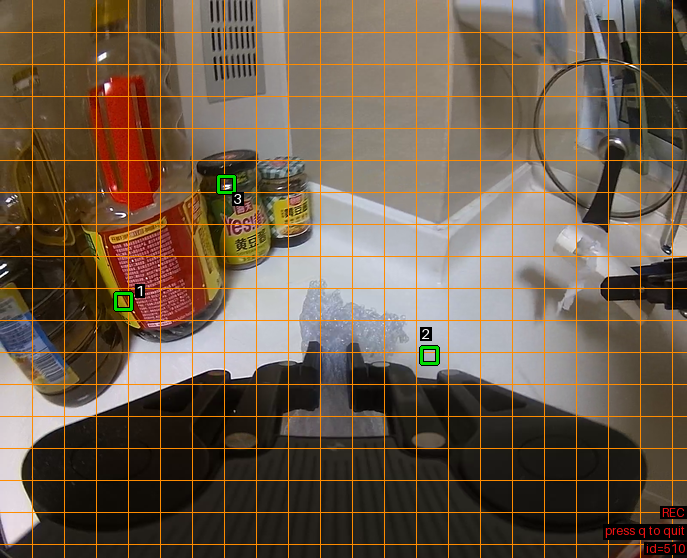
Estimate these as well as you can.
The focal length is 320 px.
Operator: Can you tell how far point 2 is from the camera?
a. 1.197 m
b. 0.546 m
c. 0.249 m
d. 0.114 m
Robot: c
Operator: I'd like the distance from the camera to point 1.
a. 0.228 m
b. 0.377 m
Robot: a
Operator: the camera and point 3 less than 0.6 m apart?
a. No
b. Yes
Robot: b
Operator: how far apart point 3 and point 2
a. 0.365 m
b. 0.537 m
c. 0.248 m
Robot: c
